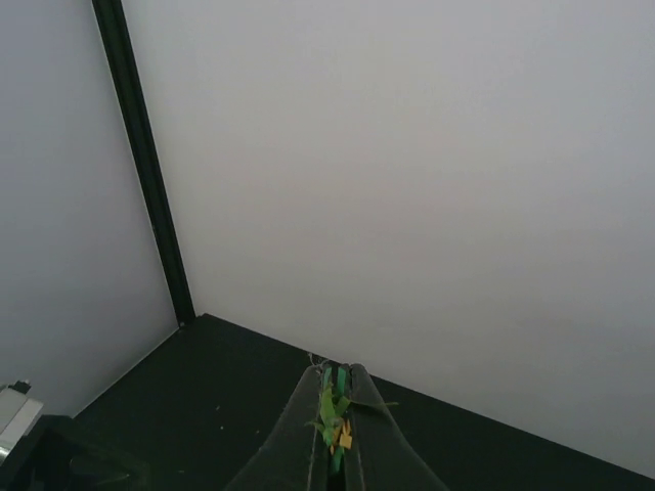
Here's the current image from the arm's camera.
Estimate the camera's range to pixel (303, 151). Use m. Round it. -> Roughly 0.57 metres
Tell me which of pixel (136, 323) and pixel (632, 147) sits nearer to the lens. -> Pixel (632, 147)
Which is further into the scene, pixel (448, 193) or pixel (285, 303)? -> Pixel (285, 303)
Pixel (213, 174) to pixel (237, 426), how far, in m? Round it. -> Roughly 0.41 metres
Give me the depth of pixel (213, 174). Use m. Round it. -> Roughly 0.68 metres
